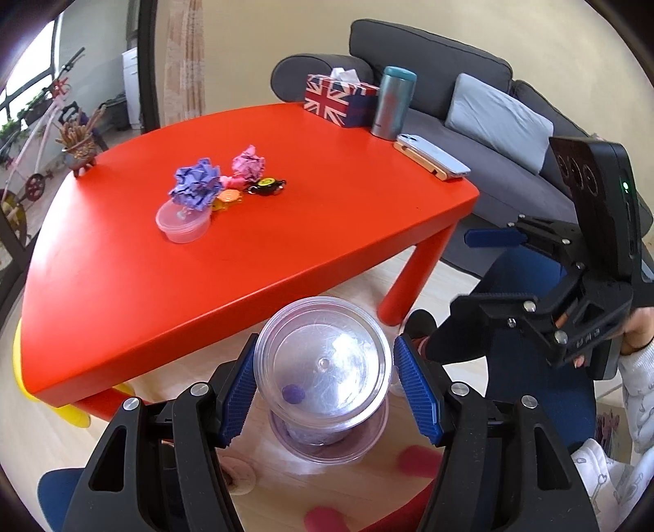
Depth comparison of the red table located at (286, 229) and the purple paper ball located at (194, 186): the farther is the red table.
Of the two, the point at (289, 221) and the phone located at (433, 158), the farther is the phone located at (433, 158).
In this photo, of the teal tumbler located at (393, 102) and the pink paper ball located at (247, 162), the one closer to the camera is the pink paper ball.
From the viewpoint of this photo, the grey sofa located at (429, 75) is 767 millimeters away.
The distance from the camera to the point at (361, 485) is 452 millimeters.
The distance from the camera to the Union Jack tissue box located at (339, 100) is 426 millimeters.
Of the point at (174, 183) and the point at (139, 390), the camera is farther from the point at (139, 390).
